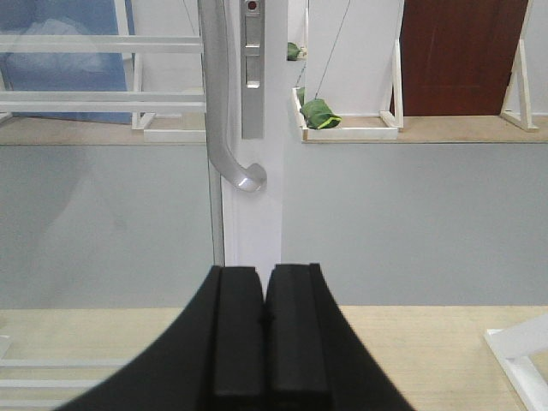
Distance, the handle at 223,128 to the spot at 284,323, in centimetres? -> 40.4 cm
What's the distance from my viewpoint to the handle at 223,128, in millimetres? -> 478 mm
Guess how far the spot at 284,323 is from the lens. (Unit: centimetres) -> 8.8 cm
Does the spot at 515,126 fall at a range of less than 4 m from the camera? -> Yes
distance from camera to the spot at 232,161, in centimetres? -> 48.8 cm
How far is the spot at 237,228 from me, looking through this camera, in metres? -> 0.550 m
